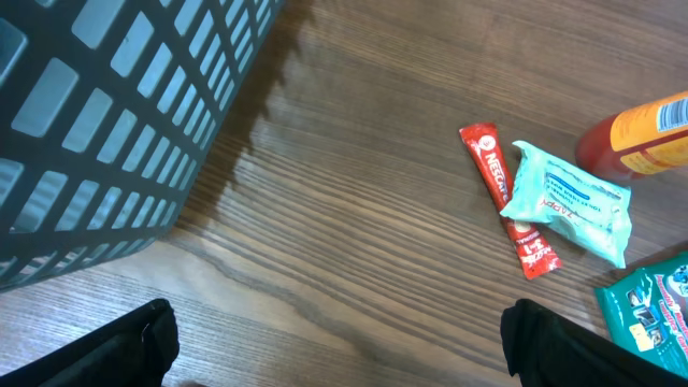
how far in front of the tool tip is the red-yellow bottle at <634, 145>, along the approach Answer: 20.2cm in the pointing direction.
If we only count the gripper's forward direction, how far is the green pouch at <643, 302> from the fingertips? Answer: 16.8cm in the pointing direction.
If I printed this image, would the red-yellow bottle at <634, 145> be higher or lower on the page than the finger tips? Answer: In the image, the red-yellow bottle at <634, 145> appears higher than the finger tips.
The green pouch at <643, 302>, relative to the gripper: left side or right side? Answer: Right, judging by the image.
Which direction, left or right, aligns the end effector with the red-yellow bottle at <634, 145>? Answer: That's right.
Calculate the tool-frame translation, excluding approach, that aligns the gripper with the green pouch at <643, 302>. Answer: It's 27.0cm to the right and 15.4cm down.
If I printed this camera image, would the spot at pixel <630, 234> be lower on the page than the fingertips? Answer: No.
